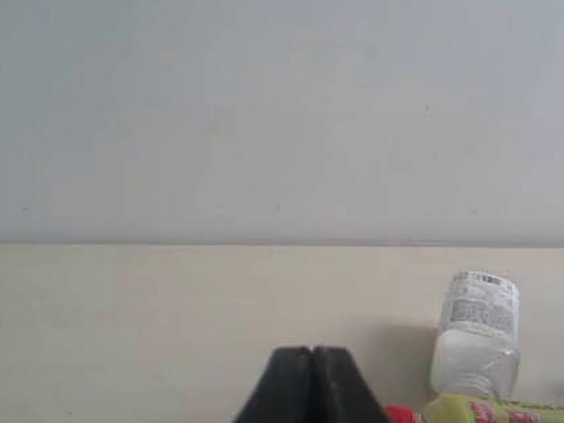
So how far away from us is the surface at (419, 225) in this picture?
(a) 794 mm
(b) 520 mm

a

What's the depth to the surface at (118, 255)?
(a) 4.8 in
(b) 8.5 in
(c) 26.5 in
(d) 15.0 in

c

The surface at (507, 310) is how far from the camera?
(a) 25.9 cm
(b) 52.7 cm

b

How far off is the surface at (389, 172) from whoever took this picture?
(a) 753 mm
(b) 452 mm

a

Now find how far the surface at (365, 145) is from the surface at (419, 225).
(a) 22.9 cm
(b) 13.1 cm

b

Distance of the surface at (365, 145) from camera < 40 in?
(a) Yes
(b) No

a

